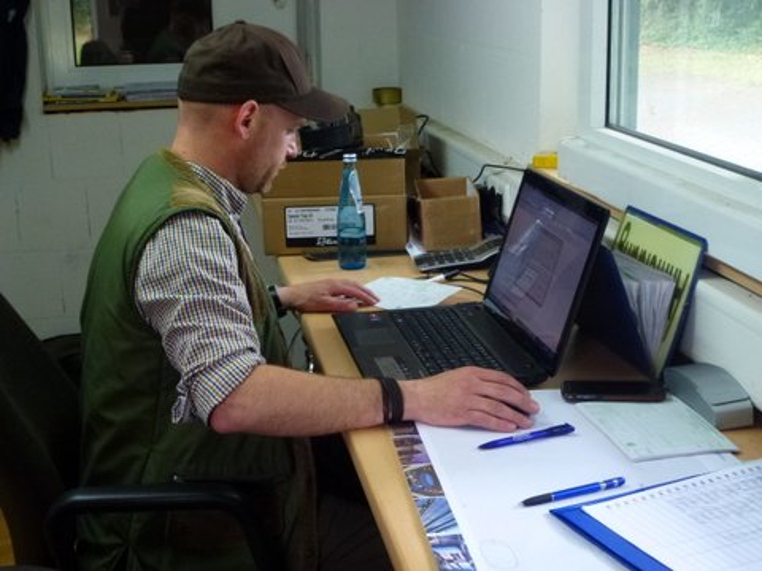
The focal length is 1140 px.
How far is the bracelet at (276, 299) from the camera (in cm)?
202.2
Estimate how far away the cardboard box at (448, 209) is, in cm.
255.0
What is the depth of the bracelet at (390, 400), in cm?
152.6
